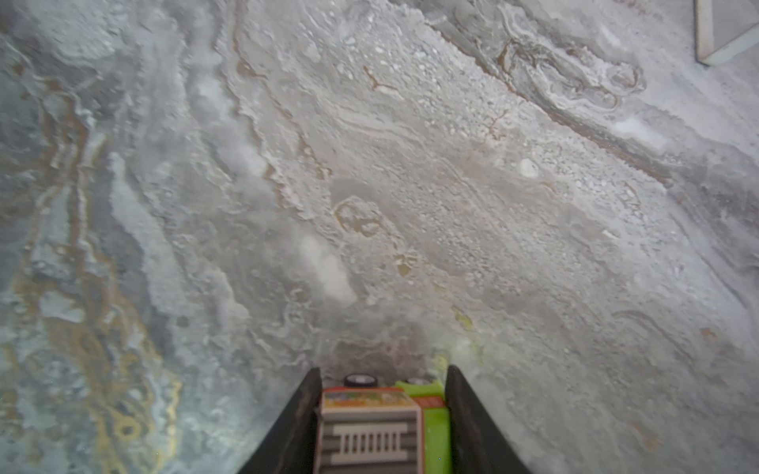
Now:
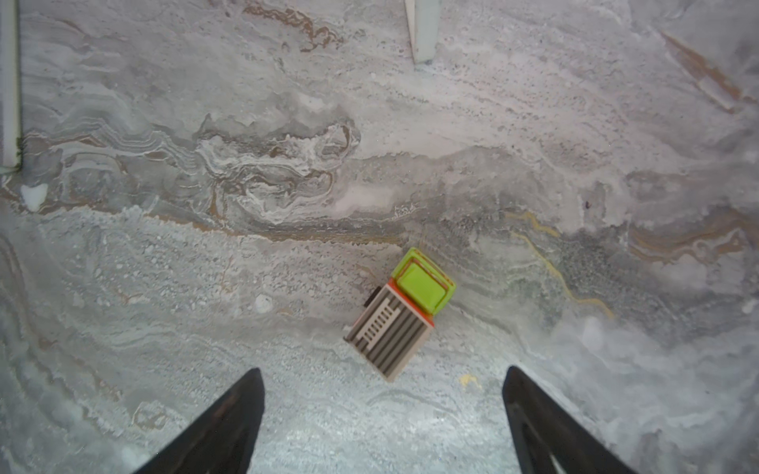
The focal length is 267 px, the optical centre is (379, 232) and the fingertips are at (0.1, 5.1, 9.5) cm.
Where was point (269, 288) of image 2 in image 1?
[538, 158]
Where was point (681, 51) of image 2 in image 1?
out of view
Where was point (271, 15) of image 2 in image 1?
out of view
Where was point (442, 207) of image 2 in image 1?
[703, 176]
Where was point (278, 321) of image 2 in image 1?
[539, 192]
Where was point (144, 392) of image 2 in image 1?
[360, 187]
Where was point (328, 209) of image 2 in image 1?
[609, 123]
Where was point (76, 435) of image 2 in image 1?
[242, 191]
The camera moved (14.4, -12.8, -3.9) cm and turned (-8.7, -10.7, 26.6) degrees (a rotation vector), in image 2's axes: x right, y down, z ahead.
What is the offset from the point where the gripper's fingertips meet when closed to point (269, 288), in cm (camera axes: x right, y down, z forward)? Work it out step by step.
Same point in image 1: (538, 158)
Lens distortion: small
Without the rotation = (538, 158) rotated by (8.7, 10.7, -26.6) degrees = (556, 7)
Shift in x = 556 - 269 = 287 px
Pixels from centre = 556 - 379 = 177 px
Depth = (focal length * move right - pixels from centre * move ahead) / shift = (267 * 14.4 - 177 * (-3.9)) / 287 = (3844.8 - (-690.3)) / 287 = 4535.1 / 287 = 15.8 cm
Right of the camera: about -6.5 cm
Down from the camera: about 3.1 cm
From the fingertips = (right, down, depth) - fingertips = (-6.5, 3.1, 15.8) - (0.1, 5.1, 9.5) = (-6.6, -2.0, 6.3) cm
Between the fingers? no
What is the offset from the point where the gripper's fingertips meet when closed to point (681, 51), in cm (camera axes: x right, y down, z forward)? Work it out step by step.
Same point in image 1: out of view, so can't triangulate
Estimated depth: about 14.1 cm
Right of the camera: about 16.1 cm
Down from the camera: about -9.0 cm
From the fingertips = (right, down, depth) - fingertips = (16.1, -9.0, 14.1) - (0.1, 5.1, 9.5) = (16.0, -14.1, 4.6) cm
Between the fingers? no
